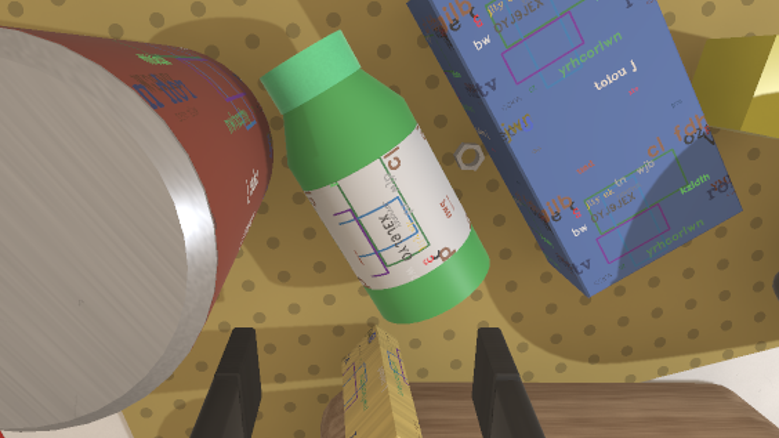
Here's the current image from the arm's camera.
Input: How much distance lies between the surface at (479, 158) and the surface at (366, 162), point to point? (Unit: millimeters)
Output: 61
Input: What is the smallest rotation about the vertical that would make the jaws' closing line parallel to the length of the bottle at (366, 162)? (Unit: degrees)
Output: 61
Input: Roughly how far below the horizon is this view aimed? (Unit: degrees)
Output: 72
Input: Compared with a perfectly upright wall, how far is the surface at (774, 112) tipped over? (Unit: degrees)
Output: 90
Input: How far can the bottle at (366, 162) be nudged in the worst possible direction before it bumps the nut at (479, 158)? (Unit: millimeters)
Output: 13
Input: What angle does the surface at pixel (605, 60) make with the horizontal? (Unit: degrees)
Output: 0
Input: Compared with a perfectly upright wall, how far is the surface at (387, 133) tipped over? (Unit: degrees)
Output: 59
